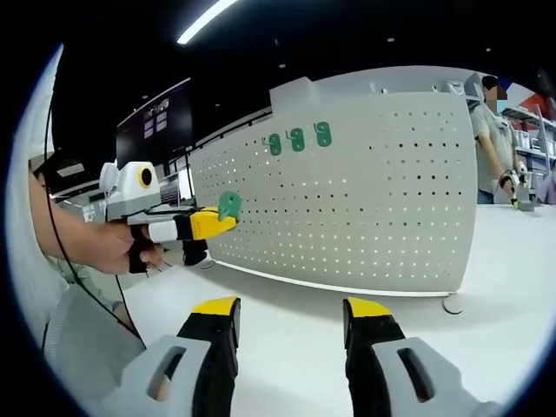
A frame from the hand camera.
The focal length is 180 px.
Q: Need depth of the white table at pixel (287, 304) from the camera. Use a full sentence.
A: Seen from the camera, the white table at pixel (287, 304) lies at a depth of 34.8 centimetres.
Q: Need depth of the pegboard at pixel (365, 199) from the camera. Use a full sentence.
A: Seen from the camera, the pegboard at pixel (365, 199) lies at a depth of 29.1 centimetres.
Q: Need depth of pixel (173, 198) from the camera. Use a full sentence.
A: Seen from the camera, pixel (173, 198) lies at a depth of 74.3 centimetres.
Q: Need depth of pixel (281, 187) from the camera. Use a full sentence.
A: Seen from the camera, pixel (281, 187) lies at a depth of 37.1 centimetres.
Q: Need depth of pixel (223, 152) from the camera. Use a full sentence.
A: Seen from the camera, pixel (223, 152) lies at a depth of 43.1 centimetres.
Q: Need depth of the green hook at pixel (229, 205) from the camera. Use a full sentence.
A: Seen from the camera, the green hook at pixel (229, 205) lies at a depth of 19.1 centimetres.
